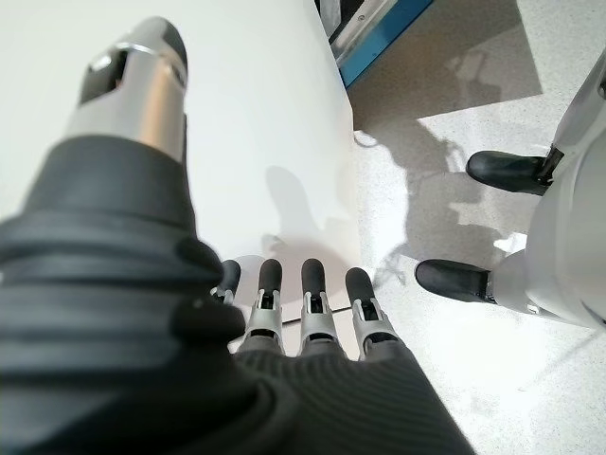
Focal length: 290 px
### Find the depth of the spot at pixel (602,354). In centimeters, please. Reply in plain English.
The distance from the camera to the spot at pixel (602,354) comes out to 51 cm.

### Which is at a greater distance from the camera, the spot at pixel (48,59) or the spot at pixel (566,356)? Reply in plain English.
Of the pair the spot at pixel (48,59) and the spot at pixel (566,356), the one farther out is the spot at pixel (566,356).

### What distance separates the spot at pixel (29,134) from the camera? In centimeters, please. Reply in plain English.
The spot at pixel (29,134) sits 9 cm from the camera.

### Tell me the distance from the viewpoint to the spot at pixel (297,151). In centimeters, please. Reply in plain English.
The distance between the lens and the spot at pixel (297,151) is 30 cm.

